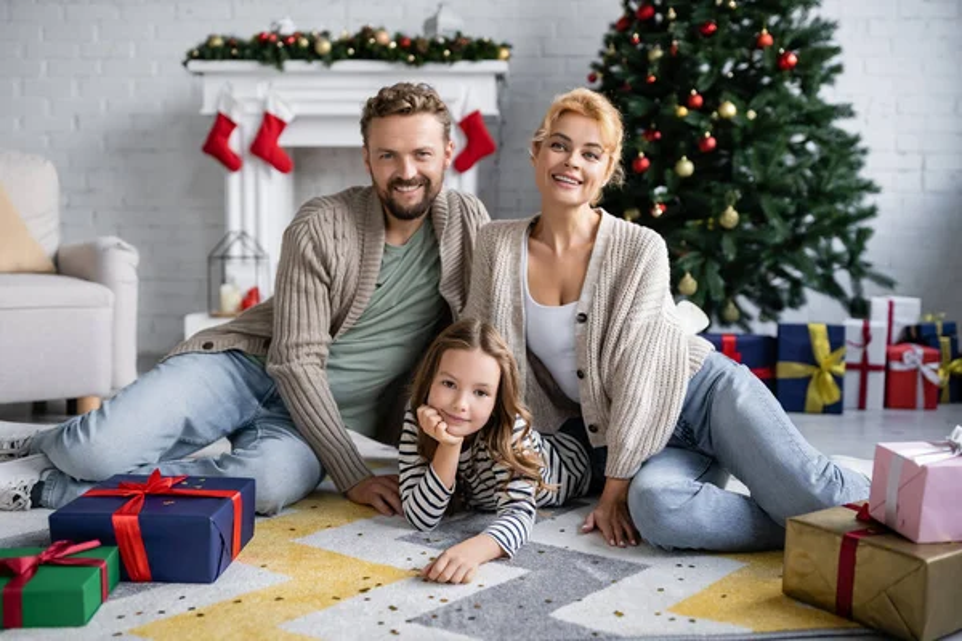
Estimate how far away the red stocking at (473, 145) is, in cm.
417.2
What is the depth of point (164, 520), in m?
1.61
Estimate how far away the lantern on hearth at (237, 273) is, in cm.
435.9
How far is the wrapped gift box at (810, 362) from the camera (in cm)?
340.2
